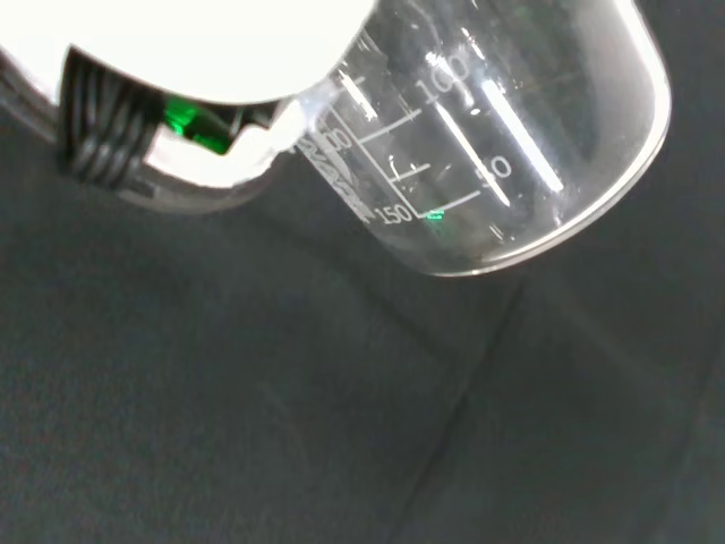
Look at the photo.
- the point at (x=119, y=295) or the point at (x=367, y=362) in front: the point at (x=119, y=295)
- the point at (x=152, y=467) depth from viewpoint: 26.4 cm
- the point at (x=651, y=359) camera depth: 45.3 cm
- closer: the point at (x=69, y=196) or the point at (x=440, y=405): the point at (x=69, y=196)
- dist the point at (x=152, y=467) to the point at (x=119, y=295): 6.8 cm
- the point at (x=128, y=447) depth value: 25.8 cm
